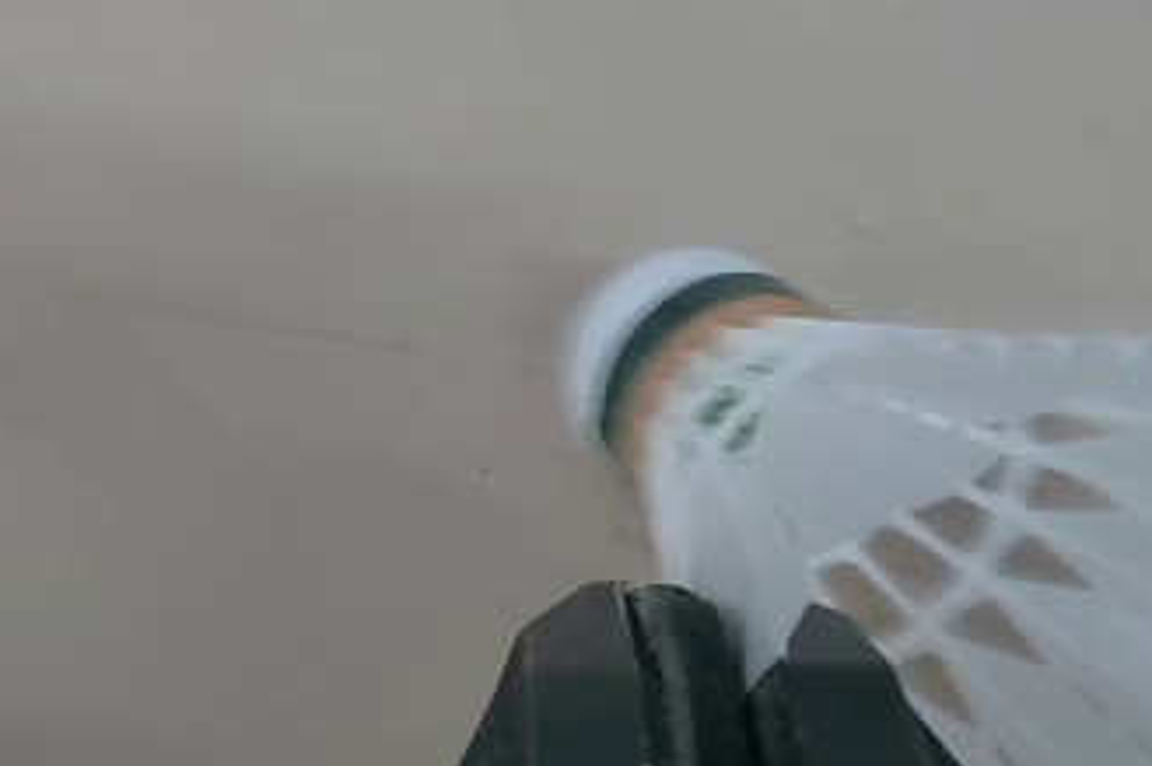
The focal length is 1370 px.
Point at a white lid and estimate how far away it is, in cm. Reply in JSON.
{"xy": [625, 302], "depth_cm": 14.5}
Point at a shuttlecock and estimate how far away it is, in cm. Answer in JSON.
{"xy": [1013, 529], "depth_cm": 12.5}
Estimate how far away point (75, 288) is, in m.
0.182
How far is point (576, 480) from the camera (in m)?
0.153
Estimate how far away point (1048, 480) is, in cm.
12.5
